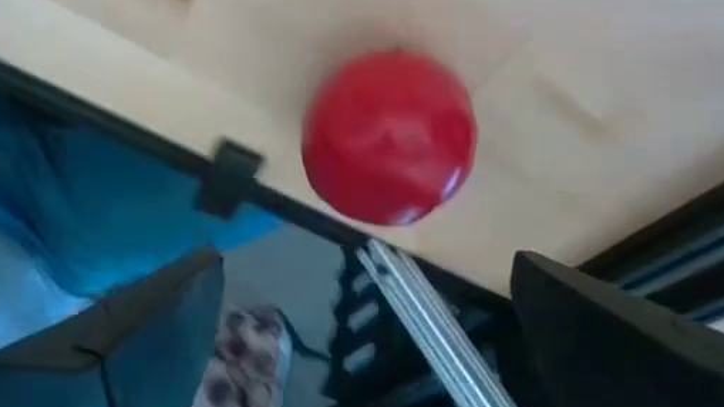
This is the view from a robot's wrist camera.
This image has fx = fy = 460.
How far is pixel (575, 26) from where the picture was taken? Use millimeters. approximately 176 millimeters
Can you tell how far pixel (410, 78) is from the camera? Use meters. approximately 0.162 meters
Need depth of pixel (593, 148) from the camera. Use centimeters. approximately 21.7 centimeters
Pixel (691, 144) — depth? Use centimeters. approximately 21.2 centimeters
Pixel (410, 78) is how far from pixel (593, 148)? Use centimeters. approximately 10.6 centimeters
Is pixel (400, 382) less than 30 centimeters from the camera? nope
